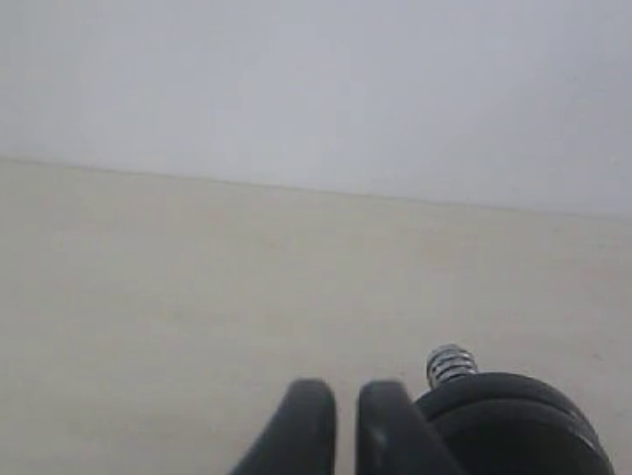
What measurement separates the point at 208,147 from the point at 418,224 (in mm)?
170

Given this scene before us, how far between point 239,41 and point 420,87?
13.2 centimetres

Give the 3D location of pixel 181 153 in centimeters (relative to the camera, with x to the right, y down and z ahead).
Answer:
(-10.1, -6.3, 66.4)

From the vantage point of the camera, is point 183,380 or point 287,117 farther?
point 287,117

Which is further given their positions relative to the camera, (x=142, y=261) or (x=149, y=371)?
(x=142, y=261)

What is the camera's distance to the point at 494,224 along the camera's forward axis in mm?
623

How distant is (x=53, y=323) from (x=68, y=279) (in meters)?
0.048

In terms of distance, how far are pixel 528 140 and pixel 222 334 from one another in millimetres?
286

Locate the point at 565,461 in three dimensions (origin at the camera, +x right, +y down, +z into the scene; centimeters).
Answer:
(8.1, 7.3, 27.9)

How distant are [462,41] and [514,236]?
0.461 ft

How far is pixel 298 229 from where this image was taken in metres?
0.600

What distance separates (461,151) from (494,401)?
37.9 cm

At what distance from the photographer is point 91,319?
487 mm

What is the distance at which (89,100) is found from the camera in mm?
651

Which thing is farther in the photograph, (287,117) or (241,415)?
(287,117)

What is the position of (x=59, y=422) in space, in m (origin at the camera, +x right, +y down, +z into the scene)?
(-0.118, 0.085, 0.409)

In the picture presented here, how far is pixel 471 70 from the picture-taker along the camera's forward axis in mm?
611

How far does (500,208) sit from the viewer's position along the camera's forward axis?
2.150ft

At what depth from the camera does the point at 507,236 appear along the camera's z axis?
1.989ft

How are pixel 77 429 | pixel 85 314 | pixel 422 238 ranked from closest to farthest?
pixel 77 429
pixel 85 314
pixel 422 238

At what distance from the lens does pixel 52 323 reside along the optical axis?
0.484m

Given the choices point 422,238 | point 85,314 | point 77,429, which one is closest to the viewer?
point 77,429

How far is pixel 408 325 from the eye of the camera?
1.618 feet
